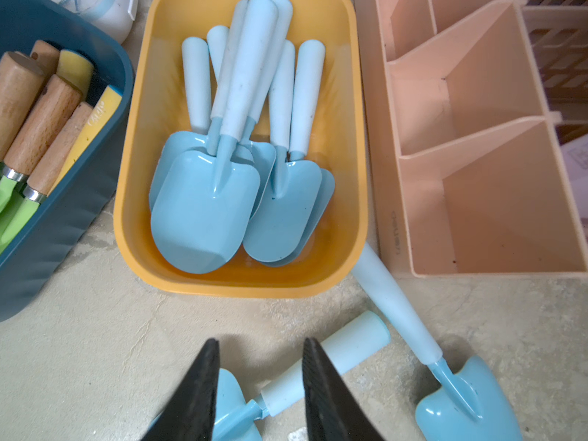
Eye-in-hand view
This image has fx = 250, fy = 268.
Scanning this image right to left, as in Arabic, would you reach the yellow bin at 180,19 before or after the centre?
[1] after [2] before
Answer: 1
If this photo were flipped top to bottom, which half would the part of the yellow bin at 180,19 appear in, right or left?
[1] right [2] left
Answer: 2
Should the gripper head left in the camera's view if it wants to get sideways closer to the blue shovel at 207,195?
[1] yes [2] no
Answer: 1
